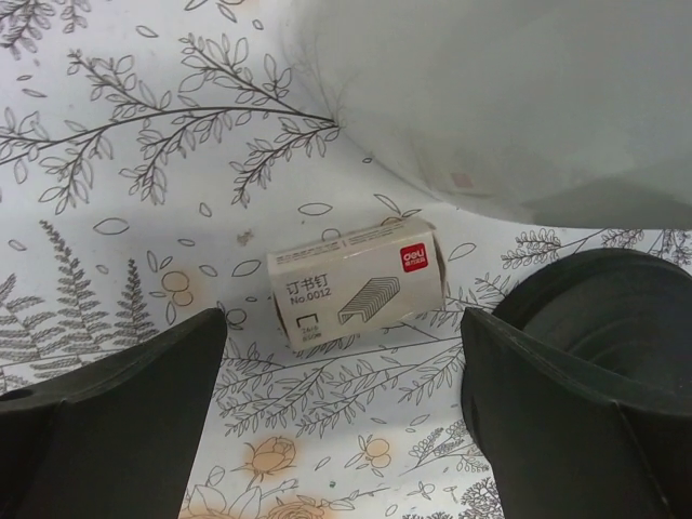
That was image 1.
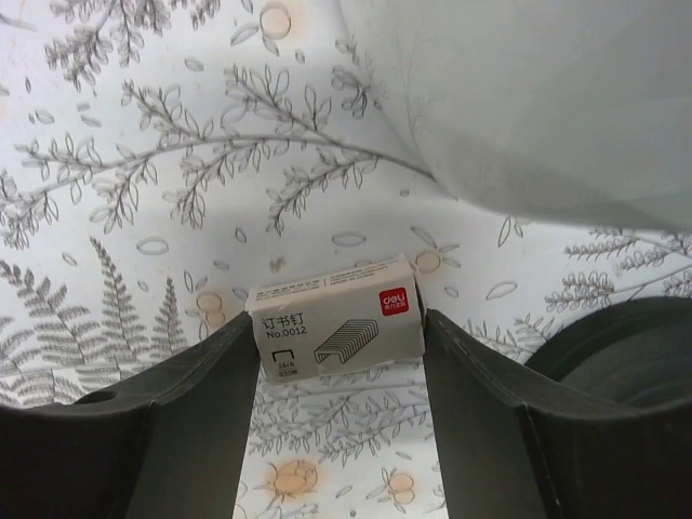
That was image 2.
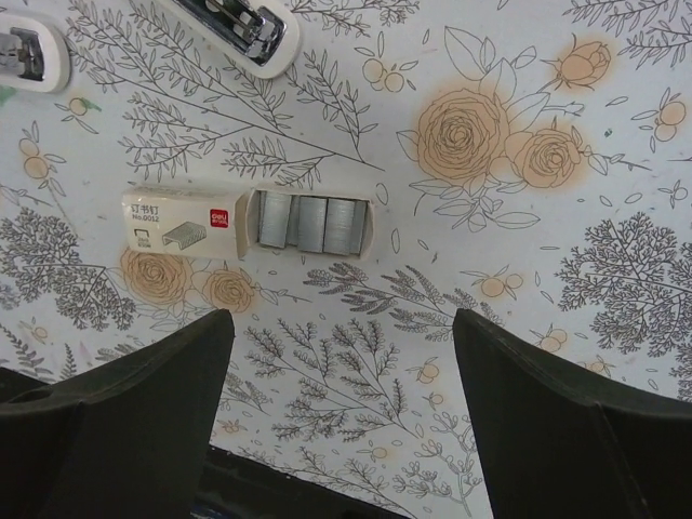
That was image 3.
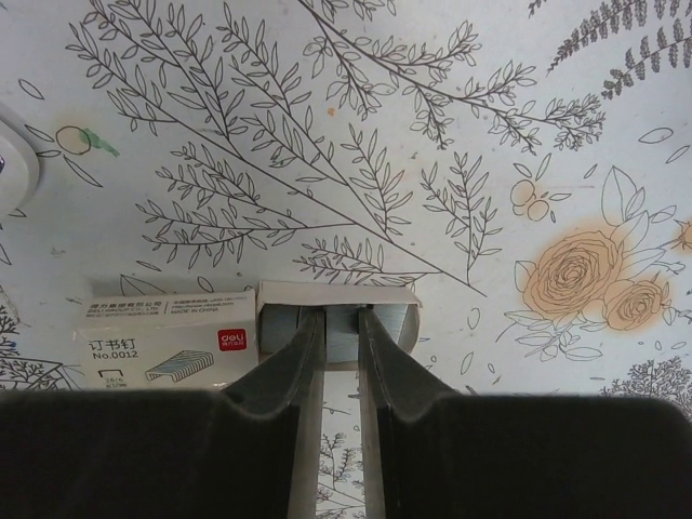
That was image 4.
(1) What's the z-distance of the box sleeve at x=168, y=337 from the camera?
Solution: The depth of the box sleeve at x=168, y=337 is 13.3 cm.
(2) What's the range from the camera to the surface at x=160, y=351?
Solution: The depth of the surface at x=160, y=351 is 13.5 cm.
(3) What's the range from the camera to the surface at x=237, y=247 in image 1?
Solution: In camera coordinates, the surface at x=237, y=247 in image 1 has a depth of 14.6 cm.
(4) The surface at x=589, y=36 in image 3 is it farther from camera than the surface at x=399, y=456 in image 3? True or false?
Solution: False
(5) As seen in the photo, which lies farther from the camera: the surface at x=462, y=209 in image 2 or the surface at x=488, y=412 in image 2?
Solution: In terms of distance to the camera, between the surface at x=462, y=209 in image 2 and the surface at x=488, y=412 in image 2 the larger belongs to the surface at x=462, y=209 in image 2.
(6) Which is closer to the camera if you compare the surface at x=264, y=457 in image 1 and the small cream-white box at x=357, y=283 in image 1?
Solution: Measured from the camera, the closer of the surface at x=264, y=457 in image 1 and the small cream-white box at x=357, y=283 in image 1 is the small cream-white box at x=357, y=283 in image 1.
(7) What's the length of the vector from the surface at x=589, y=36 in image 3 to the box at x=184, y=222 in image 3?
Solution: The direct distance between the surface at x=589, y=36 in image 3 and the box at x=184, y=222 in image 3 works out to 19.1 cm.
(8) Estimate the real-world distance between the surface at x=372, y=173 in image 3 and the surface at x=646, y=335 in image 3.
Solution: The direct distance between the surface at x=372, y=173 in image 3 and the surface at x=646, y=335 in image 3 works out to 16.6 cm.
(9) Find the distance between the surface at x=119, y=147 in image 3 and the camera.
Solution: The surface at x=119, y=147 in image 3 appears at a camera distance of 20.5 cm.
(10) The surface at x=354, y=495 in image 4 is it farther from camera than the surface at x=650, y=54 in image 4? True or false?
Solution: True
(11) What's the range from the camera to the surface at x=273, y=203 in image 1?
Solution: In camera coordinates, the surface at x=273, y=203 in image 1 has a depth of 14.4 cm.
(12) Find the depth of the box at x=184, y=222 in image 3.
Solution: The estimated depth of the box at x=184, y=222 in image 3 from the camera is 19.7 cm.
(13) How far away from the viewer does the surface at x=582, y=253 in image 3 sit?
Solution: The distance from the camera to the surface at x=582, y=253 in image 3 is 20.6 cm.
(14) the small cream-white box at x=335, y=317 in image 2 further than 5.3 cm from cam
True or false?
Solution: True
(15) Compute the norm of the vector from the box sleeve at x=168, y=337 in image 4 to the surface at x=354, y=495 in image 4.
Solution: The Euclidean distance from the box sleeve at x=168, y=337 in image 4 to the surface at x=354, y=495 in image 4 measures 14.7 cm.
